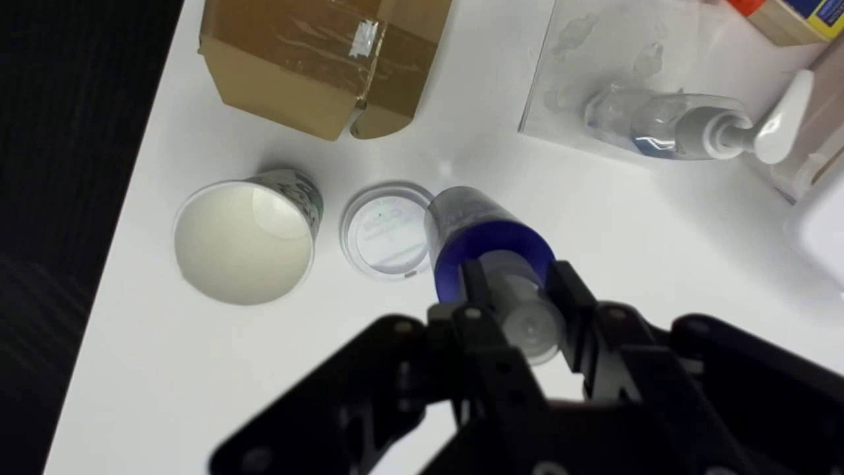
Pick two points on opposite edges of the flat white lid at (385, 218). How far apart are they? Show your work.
Physical span: about 8.3 cm
Edge pixels: (384, 278), (387, 182)
Apparent span = sqrt((387 - 384)^2 + (278 - 182)^2) = 96 px
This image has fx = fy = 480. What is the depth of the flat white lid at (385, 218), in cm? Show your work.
Distance = focal length * physical span / apparent span = 480 * 8.3 / 96 = 41.5 cm
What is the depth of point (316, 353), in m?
0.458
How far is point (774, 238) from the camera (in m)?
0.428
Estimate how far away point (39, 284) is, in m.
1.299
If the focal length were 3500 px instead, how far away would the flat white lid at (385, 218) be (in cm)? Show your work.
Distance = focal length * physical span / apparent span = 3500 * 8.3 / 96 = 302.6 cm
